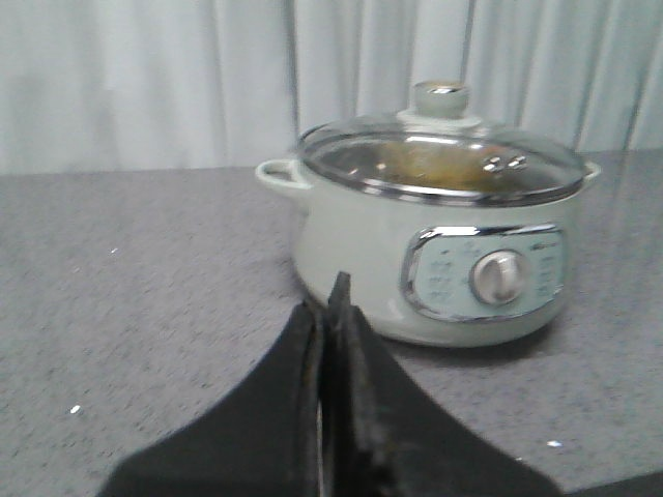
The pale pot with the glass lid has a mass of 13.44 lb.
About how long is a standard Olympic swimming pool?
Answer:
50 metres.
What depth does the camera see the pale knob near (440, 99) at in m?
Answer:
0.407 meters.
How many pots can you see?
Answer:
There is one pot.
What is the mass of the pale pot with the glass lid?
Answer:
The pale pot has a mass of 13.44 lb.
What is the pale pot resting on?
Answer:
A speckled grey countertop.
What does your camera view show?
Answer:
A pale slow-cooker-style pot with a glass lid sits on a speckled grey countertop in front of a white, ridged backdrop, with dark gripper fingers in the foreground.
